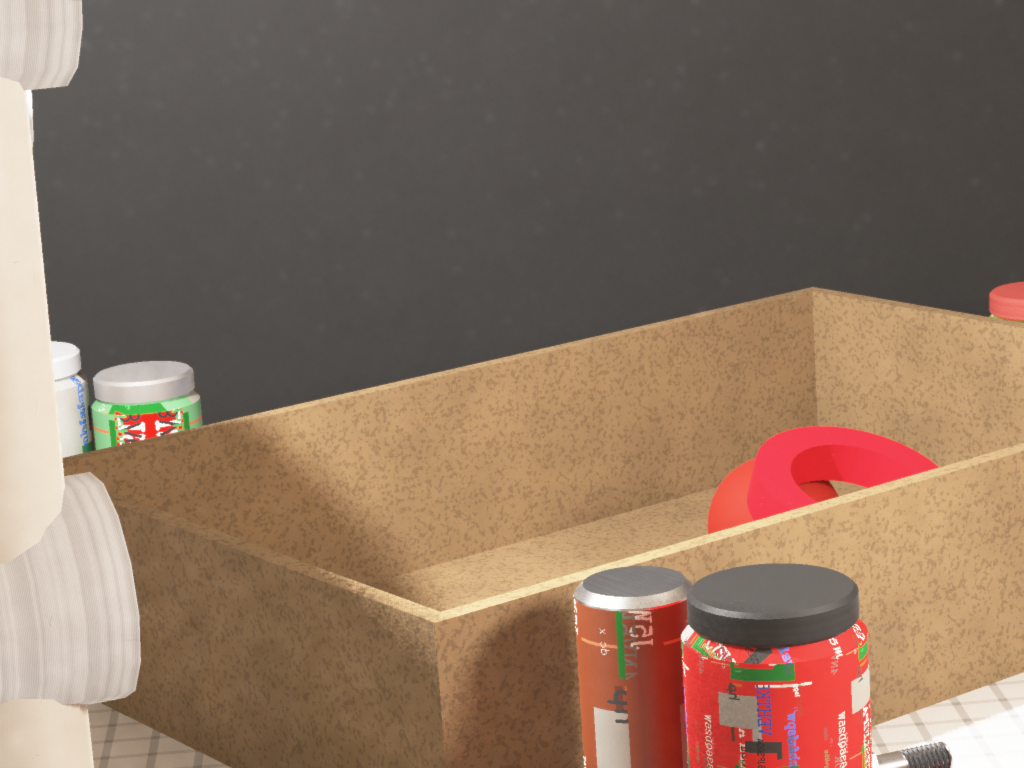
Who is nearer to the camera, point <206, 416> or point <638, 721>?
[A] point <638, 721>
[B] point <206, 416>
A
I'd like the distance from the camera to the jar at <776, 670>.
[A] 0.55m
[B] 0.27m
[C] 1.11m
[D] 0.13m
C
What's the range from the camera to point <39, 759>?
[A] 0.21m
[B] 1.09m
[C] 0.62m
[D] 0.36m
B
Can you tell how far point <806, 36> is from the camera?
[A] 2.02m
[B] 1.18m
A
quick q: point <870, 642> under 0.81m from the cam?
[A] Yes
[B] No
B
